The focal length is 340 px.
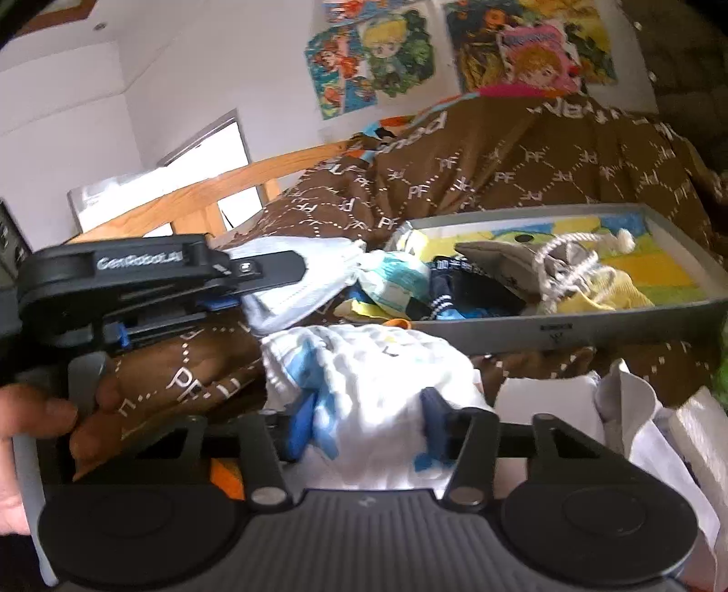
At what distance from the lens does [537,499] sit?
0.165 ft

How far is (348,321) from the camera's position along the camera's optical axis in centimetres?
28.0

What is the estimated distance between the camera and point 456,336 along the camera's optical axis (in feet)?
0.793

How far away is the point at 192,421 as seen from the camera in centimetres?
8.2

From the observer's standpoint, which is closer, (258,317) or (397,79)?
(258,317)

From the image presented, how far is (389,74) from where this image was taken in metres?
0.967

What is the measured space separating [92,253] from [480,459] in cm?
13.0

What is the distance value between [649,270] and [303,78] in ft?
4.489

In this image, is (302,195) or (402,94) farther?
(402,94)

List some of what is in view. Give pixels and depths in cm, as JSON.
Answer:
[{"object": "grey tray", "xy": [569, 326], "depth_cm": 20.5}, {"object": "yellow cloth", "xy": [605, 296], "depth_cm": 20.9}, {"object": "mask", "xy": [296, 292], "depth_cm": 17.8}, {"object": "grey drawstring pouch", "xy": [514, 269], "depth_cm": 24.6}, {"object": "wooden rail", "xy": [191, 201], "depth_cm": 56.9}]

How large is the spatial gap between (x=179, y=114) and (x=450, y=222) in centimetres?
195.4

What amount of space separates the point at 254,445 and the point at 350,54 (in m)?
1.348

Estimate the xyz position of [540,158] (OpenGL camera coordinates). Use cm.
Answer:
(29.1, 26.6, -47.2)

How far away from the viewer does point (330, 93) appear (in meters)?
1.100

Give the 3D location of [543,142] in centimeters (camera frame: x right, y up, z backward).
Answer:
(30.9, 30.7, -48.3)

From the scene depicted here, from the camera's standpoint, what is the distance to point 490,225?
0.428m

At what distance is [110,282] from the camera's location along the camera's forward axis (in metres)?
0.088

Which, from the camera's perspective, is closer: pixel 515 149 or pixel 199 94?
pixel 515 149
